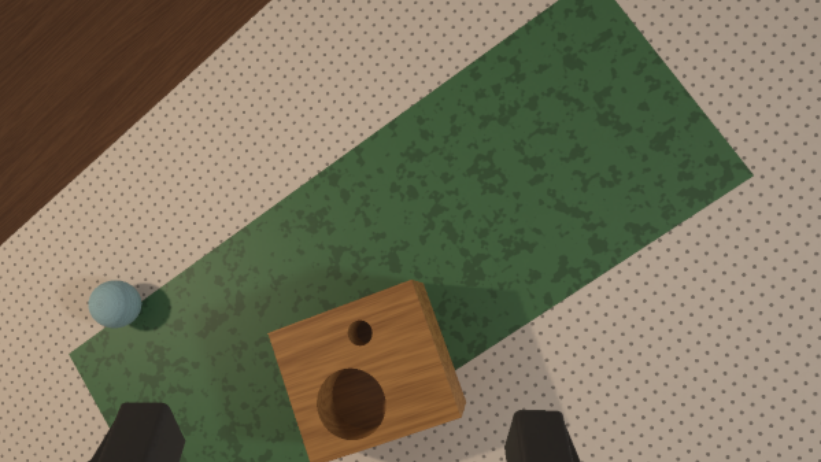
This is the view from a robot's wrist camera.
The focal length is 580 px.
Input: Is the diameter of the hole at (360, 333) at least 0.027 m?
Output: no
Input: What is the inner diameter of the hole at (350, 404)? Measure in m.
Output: 0.052
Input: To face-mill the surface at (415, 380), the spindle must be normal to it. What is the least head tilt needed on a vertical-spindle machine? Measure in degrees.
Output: 0
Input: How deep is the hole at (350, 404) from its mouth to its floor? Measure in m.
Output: 0.042
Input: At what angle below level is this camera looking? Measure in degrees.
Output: 79
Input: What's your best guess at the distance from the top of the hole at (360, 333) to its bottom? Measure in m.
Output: 0.029
